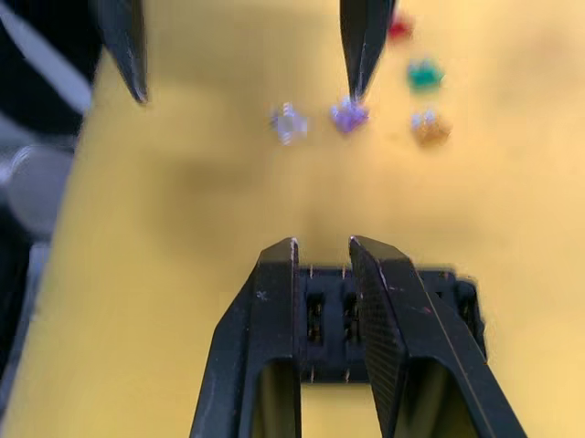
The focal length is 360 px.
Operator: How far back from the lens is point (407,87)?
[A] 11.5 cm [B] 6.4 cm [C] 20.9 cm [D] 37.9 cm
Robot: [C]
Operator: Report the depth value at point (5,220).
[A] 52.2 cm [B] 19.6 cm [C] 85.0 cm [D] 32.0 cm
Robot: [D]
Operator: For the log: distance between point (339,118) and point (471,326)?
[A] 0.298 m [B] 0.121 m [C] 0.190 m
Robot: [B]
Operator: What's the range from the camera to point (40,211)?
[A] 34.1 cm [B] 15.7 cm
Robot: [A]
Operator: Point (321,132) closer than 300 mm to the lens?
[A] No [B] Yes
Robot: [B]
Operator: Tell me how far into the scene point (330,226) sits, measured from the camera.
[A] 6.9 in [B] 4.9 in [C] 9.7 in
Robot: [A]
